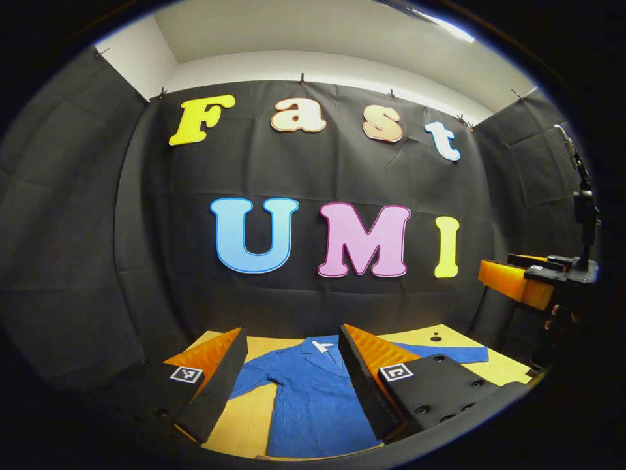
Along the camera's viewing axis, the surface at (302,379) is 50.2 centimeters out.
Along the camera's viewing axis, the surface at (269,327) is 76.4 centimeters out.
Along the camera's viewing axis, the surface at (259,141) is 74.2 centimeters out.
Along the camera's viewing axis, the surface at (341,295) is 79.2 centimeters out.
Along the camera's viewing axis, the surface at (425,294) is 83.0 centimeters out.
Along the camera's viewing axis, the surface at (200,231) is 72.0 centimeters out.
